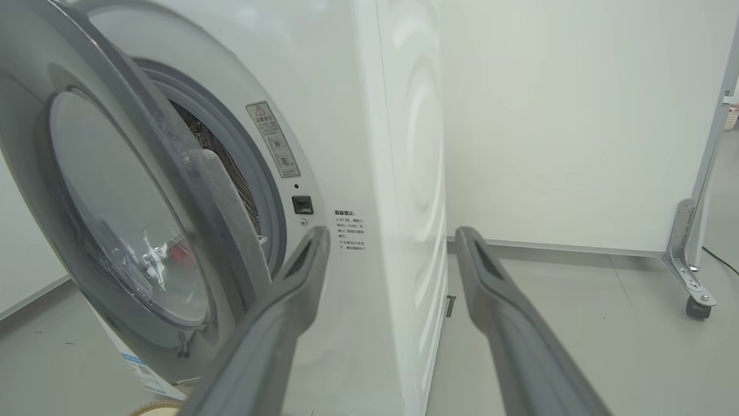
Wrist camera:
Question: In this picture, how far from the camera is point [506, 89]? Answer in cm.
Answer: The distance between the lens and point [506, 89] is 73.1 centimeters.

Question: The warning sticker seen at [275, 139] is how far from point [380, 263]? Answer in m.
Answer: The segment joining point [380, 263] and the warning sticker seen at [275, 139] has a length of 0.160 meters.

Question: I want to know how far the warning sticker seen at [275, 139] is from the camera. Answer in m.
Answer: The warning sticker seen at [275, 139] has a depth from the camera of 0.322 meters.

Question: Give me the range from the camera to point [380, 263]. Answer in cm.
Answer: Point [380, 263] is at a depth of 32.8 centimeters.

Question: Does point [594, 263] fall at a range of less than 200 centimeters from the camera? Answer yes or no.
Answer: yes

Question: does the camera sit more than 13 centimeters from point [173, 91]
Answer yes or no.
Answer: yes

